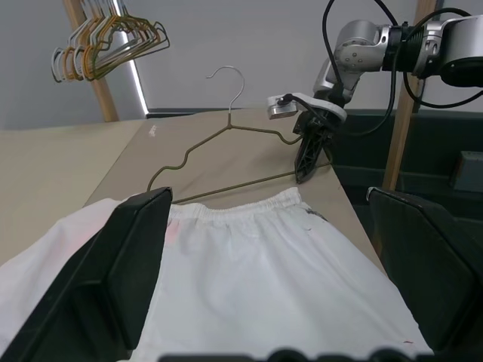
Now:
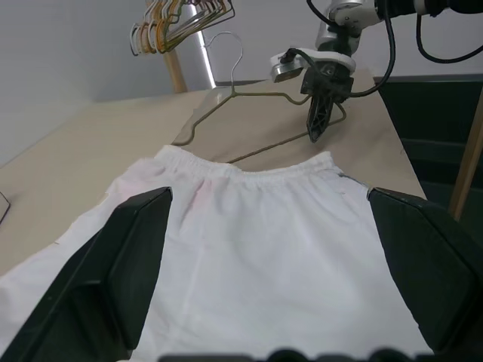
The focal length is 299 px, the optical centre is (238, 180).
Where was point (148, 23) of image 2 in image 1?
[73, 48]
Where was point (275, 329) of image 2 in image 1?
out of view
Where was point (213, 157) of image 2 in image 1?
hidden
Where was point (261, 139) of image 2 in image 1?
[202, 172]
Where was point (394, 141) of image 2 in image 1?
[332, 172]
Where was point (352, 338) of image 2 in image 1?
out of view
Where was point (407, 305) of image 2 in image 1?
on the gripper
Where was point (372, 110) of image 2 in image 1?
hidden
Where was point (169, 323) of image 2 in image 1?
out of view
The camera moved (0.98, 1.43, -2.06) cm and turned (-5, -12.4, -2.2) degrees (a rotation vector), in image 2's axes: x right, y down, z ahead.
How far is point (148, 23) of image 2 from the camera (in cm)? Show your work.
Same point in image 1: (73, 48)
Lens distortion: small
Without the rotation = (73, 48) rotated by (5, 12.4, 2.2) degrees = (150, 24)
Parallax in x = 150 - 148 = 2 px, too small to triangulate
Depth ≈ 68.4 cm
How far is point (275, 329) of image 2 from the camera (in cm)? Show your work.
Same point in image 1: out of view, so can't triangulate
Depth ≈ 22.9 cm
